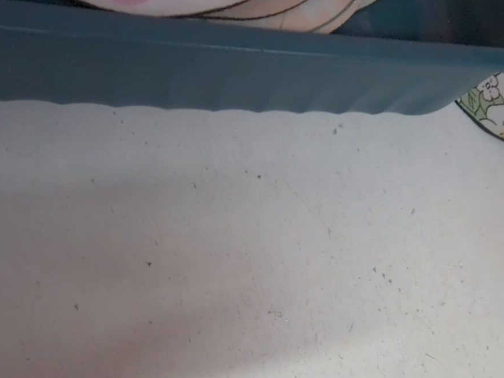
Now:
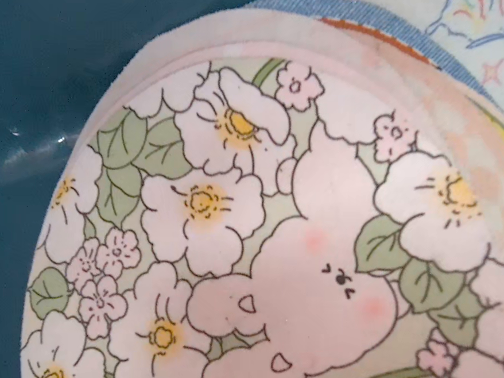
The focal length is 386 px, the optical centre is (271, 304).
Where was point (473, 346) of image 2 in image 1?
out of view
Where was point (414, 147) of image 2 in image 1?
out of view
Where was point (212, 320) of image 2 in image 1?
out of view
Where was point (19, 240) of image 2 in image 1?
out of view
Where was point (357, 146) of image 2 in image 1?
out of view
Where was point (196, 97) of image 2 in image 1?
out of view
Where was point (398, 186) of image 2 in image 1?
out of view
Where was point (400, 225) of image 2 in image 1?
out of view
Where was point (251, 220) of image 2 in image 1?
out of view
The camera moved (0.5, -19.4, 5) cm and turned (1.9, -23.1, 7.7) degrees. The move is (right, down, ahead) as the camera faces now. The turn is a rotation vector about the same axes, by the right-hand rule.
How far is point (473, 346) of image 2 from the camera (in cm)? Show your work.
In image 1: out of view, so can't triangulate
Depth ≈ 12.2 cm
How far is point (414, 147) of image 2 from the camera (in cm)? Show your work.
In image 1: out of view, so can't triangulate
Depth ≈ 13.1 cm
